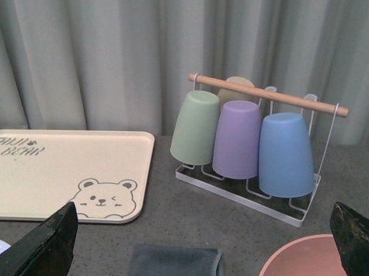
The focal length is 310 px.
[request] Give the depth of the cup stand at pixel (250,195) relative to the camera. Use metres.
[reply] around 0.522 m
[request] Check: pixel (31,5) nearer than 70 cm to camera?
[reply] yep
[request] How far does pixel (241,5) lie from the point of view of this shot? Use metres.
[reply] around 0.596 m
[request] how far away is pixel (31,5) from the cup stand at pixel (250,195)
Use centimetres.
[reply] around 51.9 cm
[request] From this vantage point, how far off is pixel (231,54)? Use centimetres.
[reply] around 65.2 cm
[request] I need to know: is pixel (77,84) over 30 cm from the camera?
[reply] yep
